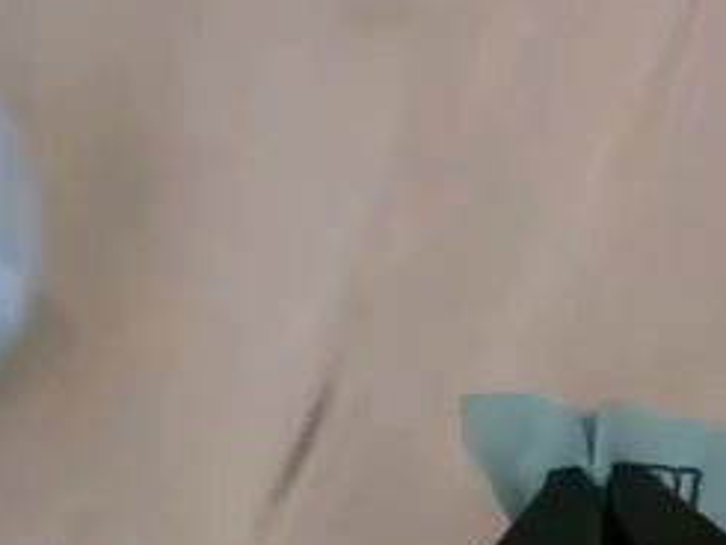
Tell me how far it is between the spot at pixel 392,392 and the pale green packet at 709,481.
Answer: Approx. 3.3 inches
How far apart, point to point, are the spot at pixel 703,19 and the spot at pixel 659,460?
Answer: Approx. 4.3 inches
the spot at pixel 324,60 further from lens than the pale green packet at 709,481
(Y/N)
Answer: Y
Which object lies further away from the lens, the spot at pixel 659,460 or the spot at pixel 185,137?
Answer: The spot at pixel 185,137
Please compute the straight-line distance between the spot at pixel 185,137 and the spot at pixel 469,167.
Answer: Approx. 2.3 inches
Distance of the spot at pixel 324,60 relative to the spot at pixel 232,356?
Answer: Approx. 2.4 inches
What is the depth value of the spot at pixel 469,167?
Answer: Approx. 7.4 inches
